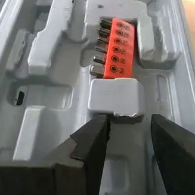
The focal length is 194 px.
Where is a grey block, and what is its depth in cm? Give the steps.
Position in the image: (114, 97)
Edge pixels: (89, 97), (143, 97)
Size in pixels = 143 - 89 = 54 px
Real size ~ 3.2 cm
Depth = focal length * real size / size in pixels = 194 * 3.2 / 54 = 11.5 cm
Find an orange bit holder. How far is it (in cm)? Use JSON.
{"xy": [117, 39], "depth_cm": 13.1}
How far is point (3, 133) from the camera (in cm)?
11.3
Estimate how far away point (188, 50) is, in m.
0.122
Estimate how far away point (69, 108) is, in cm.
12.2
